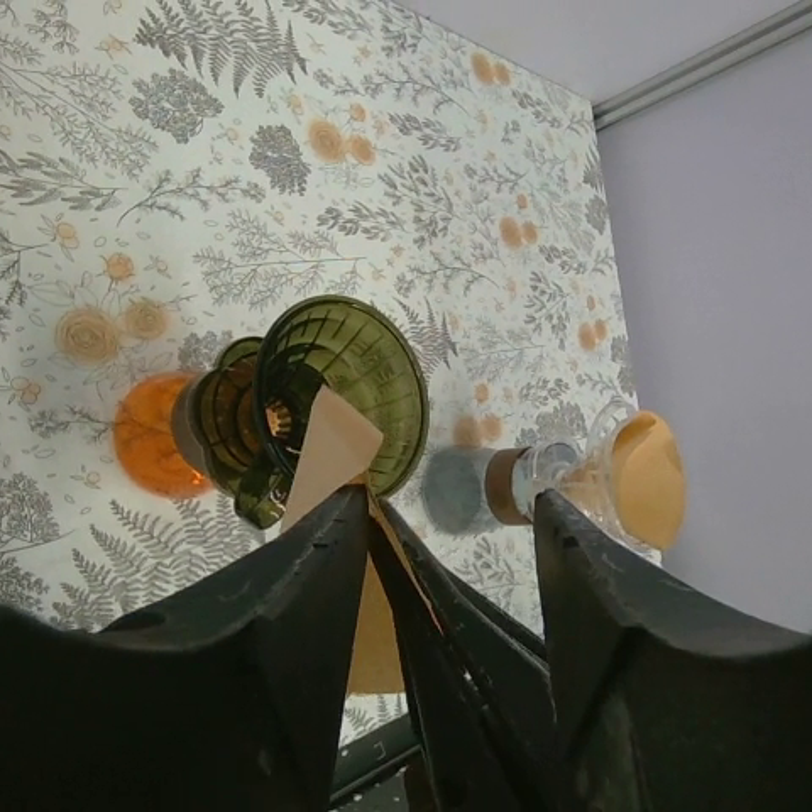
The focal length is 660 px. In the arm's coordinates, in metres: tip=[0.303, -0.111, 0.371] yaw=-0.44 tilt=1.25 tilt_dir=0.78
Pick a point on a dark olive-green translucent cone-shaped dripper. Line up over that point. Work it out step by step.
Dark olive-green translucent cone-shaped dripper: at (356, 359)
Where the gripper would land: (22, 538)
Error right in the image ~ 0.106 m
Error up in the image ~ 0.099 m
Image right, in the arm's axes = (cos(yaw), sin(yaw)) = (cos(-0.44), sin(-0.44)) = (0.905, -0.426)
Image up, in the arm's axes = (-sin(yaw), cos(yaw)) = (0.426, 0.905)
Move = error right * image right + error up * image up = 0.106 * (0.905, -0.426) + 0.099 * (0.426, 0.905) = (0.138, 0.044) m
New position = tip + move = (0.303, -0.111) + (0.138, 0.044) = (0.441, -0.067) m
Distance to move = sqrt(0.138**2 + 0.044**2) = 0.145 m
Lined up before moving (within 0.02 m)? 0.145 >= 0.02, so no
